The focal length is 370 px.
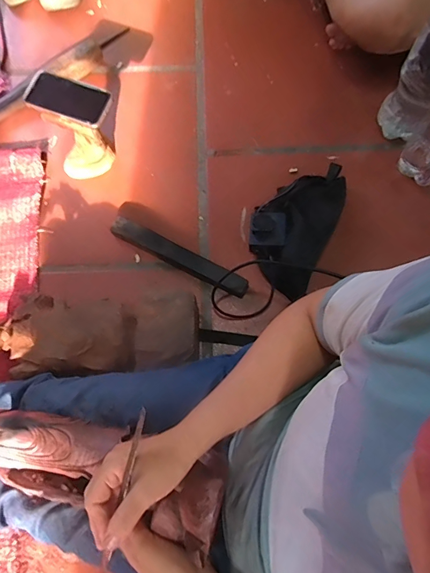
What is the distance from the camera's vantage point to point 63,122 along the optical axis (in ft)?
2.184

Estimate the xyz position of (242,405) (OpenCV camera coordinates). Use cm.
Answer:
(2.9, 12.7, 39.8)

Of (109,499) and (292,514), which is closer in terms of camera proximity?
(292,514)

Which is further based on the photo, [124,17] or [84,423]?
[124,17]

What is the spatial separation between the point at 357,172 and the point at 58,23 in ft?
2.653

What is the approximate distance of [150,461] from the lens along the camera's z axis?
0.358 m

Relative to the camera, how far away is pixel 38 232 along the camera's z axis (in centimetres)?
78.5

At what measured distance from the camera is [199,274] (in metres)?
0.748

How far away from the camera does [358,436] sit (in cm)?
25.5

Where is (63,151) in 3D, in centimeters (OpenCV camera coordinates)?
(-34.4, -30.8, 84.6)

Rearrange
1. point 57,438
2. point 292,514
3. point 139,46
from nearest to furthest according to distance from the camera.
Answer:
point 292,514
point 57,438
point 139,46

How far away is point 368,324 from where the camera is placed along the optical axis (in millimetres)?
279

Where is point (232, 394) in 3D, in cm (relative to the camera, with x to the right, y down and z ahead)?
(1.9, 11.5, 39.7)

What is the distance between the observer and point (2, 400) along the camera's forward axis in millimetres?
581

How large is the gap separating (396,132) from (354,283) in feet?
2.055

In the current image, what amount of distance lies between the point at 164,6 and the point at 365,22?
1.702 feet

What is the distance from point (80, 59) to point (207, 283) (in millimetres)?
602

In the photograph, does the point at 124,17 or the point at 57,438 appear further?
the point at 124,17

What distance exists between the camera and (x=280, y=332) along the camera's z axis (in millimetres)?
408

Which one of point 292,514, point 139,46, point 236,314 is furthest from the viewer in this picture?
point 139,46

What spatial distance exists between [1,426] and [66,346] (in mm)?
179

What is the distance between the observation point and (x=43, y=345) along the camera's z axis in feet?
2.099

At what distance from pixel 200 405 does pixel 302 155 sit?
63.9 centimetres
